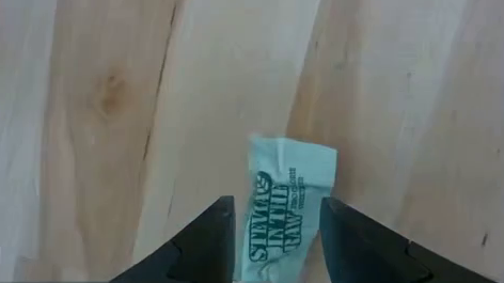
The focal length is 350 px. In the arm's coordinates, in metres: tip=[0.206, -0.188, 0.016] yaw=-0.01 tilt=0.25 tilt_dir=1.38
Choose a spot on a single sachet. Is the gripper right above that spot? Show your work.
Single sachet: pixel (287, 206)
Going straight down, the gripper lands at: (278, 209)
Gap right in the picture ≈ 0.003 m
Gap up in the picture ≈ 0.001 m
Picture right, in the arm's axes = (cos(yaw), sin(yaw)) = (cos(-0.01), sin(-0.01)) = (1.000, -0.010)
Picture up, in the arm's axes = (-sin(yaw), cos(yaw)) = (0.010, 1.000)
Move = gap right × picture right + gap up × picture up = 0.003 × (1.000, -0.010) + 0.001 × (0.010, 1.000) = (0.003, 0.001) m
New position = tip + move = (0.206, -0.188) + (0.003, 0.001) = (0.209, -0.187) m
Distance to move = √(0.003² + 0.001²) = 0.003 m
Lined up (within 0.02 m)? 0.003 < 0.02, so yes
